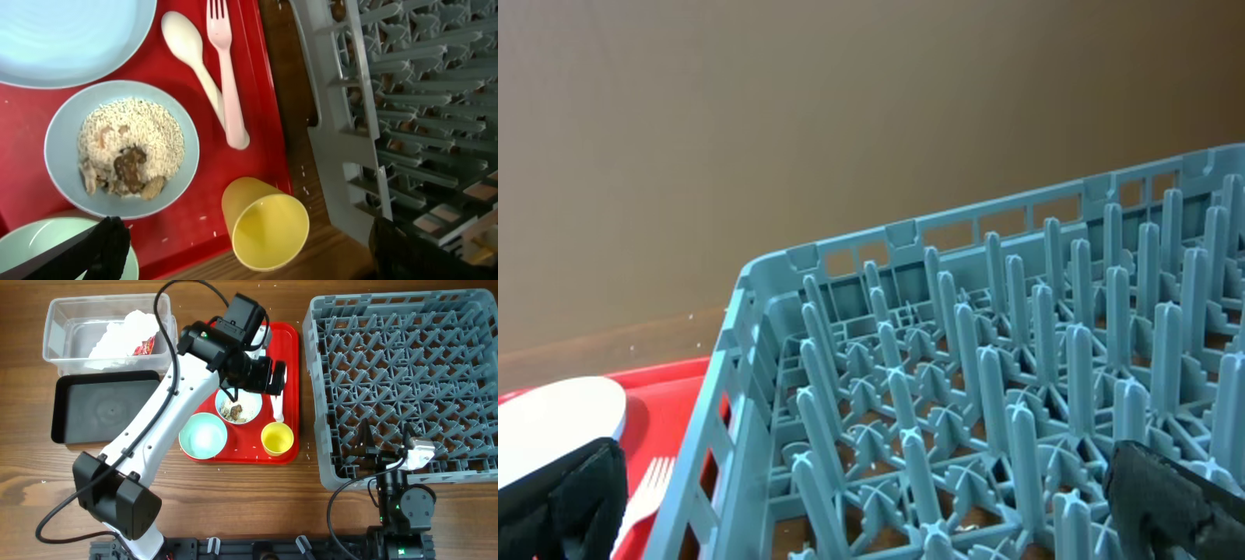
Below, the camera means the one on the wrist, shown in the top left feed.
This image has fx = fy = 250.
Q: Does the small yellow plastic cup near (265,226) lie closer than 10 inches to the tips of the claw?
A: Yes
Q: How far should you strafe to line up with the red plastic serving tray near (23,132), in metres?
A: 0.201 metres to the left
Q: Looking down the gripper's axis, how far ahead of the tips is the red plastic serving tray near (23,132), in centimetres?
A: 13.3 centimetres
